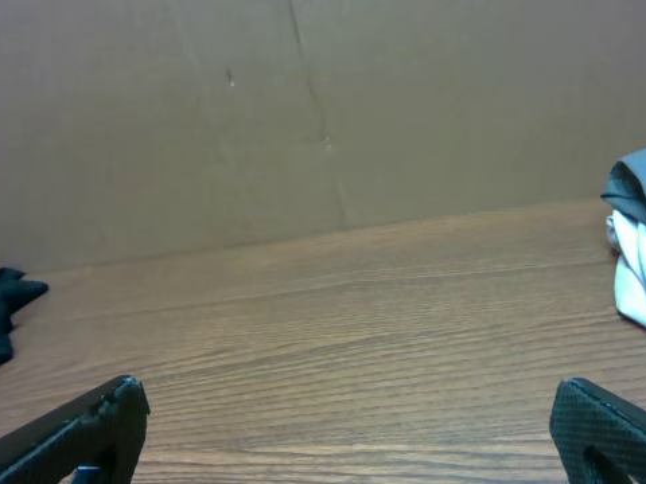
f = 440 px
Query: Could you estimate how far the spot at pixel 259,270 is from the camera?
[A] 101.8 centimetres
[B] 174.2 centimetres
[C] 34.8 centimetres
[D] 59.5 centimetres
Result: D
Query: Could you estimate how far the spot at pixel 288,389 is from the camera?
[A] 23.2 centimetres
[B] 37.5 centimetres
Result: B
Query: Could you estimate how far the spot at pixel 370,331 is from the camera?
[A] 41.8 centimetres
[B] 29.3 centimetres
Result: A
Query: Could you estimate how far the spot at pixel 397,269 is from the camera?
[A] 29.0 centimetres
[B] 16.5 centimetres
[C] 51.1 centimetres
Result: C
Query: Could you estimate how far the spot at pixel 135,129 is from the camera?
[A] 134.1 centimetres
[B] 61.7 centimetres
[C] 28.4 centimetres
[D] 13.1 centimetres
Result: B
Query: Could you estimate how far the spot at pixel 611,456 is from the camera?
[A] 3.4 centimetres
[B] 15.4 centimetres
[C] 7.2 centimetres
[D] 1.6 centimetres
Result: C
